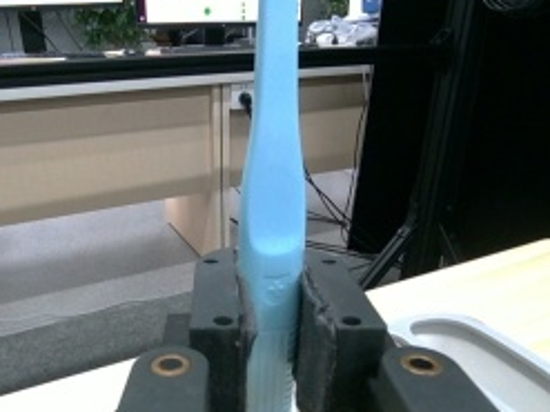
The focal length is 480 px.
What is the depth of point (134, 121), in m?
1.400
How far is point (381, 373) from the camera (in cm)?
7.1
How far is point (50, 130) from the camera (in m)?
1.314
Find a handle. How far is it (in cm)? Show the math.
Location: (272, 243)
Edge pixels: (238, 253), (303, 254)
Span in pixels = √((303 − 238)² + (254 − 253)²) = 65 px
Actual span ≈ 1.2 cm
Depth = focal length × actual span / span in pixels = 480 × 1.2 / 65 = 8.9 cm
